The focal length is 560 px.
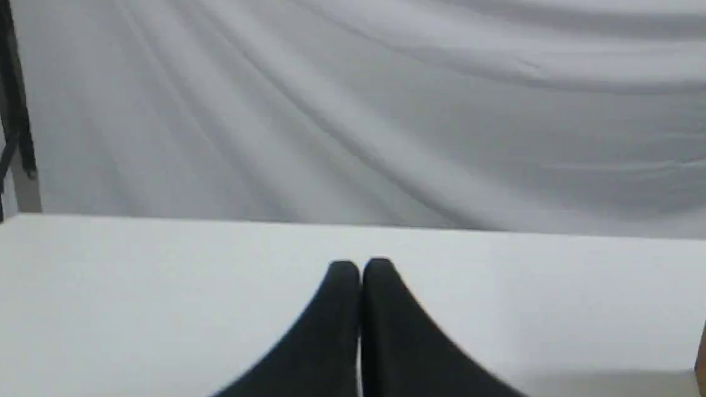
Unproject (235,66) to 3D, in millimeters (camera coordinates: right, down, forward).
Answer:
(-238, -269, 1131)

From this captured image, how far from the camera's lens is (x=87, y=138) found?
4.028 feet

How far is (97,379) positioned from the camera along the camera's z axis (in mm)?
448

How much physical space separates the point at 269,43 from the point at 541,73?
52.8 cm

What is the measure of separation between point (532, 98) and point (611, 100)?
13.9cm

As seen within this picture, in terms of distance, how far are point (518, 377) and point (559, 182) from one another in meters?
0.780

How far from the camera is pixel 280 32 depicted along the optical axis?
1099 mm

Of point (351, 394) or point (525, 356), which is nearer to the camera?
point (351, 394)

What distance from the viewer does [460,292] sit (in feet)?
1.829

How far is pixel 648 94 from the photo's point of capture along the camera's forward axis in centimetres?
101.7

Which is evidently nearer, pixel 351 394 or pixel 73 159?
pixel 351 394

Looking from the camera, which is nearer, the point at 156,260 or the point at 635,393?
the point at 635,393

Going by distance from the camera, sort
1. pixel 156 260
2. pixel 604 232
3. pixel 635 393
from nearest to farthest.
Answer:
pixel 635 393 → pixel 156 260 → pixel 604 232

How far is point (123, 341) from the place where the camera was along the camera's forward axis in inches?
19.34

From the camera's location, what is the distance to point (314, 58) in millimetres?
1112

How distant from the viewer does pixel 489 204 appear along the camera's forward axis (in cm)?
119.7

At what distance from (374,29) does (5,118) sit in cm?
79.1

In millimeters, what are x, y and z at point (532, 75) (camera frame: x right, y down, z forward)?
(336, -231, 1042)

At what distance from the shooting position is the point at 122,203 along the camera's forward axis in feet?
4.158

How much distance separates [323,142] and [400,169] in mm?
172

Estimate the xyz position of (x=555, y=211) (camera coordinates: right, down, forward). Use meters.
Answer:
(0.424, 0.027, 1.183)

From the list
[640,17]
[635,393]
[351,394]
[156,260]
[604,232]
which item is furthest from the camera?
[604,232]

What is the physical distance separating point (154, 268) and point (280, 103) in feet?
2.008
